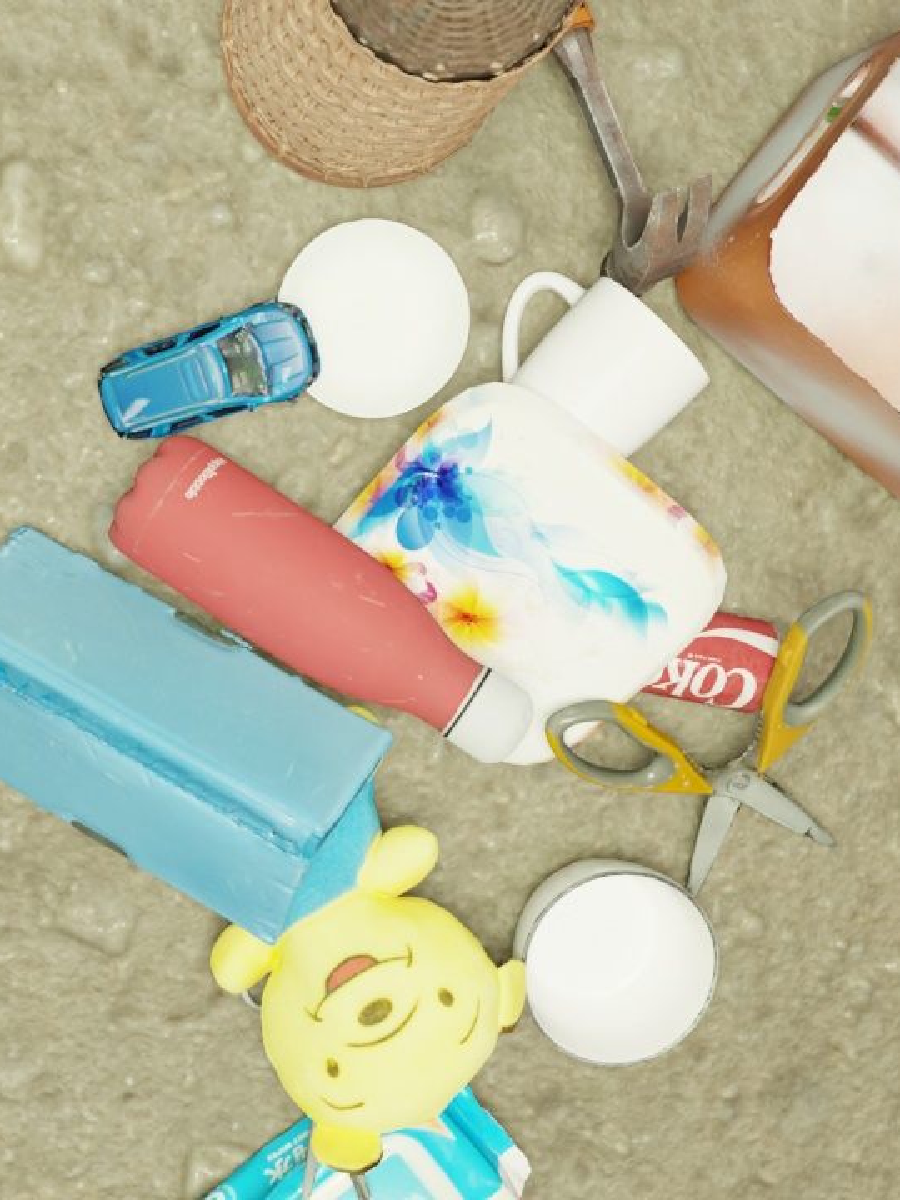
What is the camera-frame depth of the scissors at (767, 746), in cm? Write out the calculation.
Opposite edges: (553, 753), (871, 621)
True span across the line of sight ≈ 19.2 cm
Span in the image = sqrt((871 - 553)^2 + (753 - 621)^2) = 344 px
Focal length ≈ 1530 px
Depth = focal length * true span / span in the image = 1530 * 19.2 / 344 = 85.4 cm
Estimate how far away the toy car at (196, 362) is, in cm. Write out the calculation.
Opposite edges: (104, 408), (314, 338)
True span across the line of sight ≈ 11.5 cm
Span in the image = sqrt((314 - 104)^2 + (408 - 338)^2) = 221 px
Depth = focal length * true span / span in the image = 1530 * 11.5 / 221 = 79.6 cm
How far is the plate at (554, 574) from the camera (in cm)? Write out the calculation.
Opposite edges: (432, 413), (639, 692)
True span across the line of sight ≈ 18.6 cm
Span in the image = sqrt((639 - 432)^2 + (692 - 413)^2) = 347 px
Depth = focal length * true span / span in the image = 1530 * 18.6 / 347 = 82.0 cm
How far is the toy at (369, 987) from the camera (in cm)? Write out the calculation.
Opposite edges: (212, 945), (367, 1191)
True span across the line of sight ≈ 15.7 cm
Span in the image = sqrt((367 - 212)^2 + (1191 - 945)^2) = 291 px
Depth = focal length * true span / span in the image = 1530 * 15.7 / 291 = 82.5 cm
